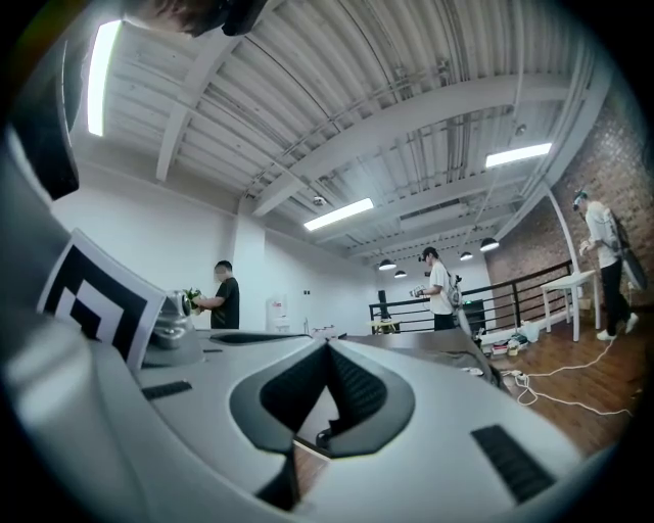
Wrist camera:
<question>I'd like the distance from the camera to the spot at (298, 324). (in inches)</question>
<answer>118.7 inches</answer>
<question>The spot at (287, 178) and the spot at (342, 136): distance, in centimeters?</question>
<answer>91.4 centimeters</answer>
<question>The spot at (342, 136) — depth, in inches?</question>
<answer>59.7 inches</answer>
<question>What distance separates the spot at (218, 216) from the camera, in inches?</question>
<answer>85.2 inches</answer>
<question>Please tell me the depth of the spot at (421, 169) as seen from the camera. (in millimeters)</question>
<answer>2087 millimeters</answer>
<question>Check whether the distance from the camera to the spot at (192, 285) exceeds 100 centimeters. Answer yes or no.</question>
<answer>Yes</answer>
